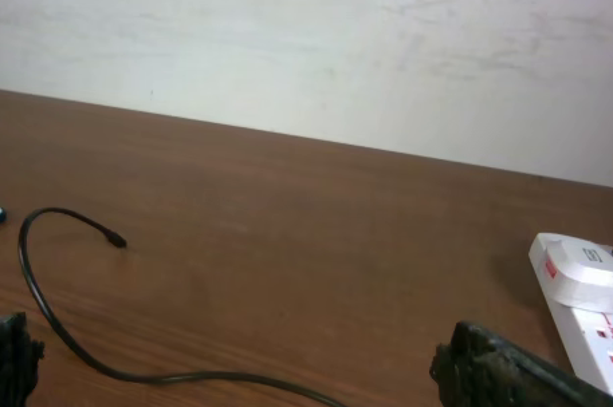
Give the distance from the end effector fingertips to the socket at pixel (608, 308). Use centimeters. Leave out the unit. 34.1
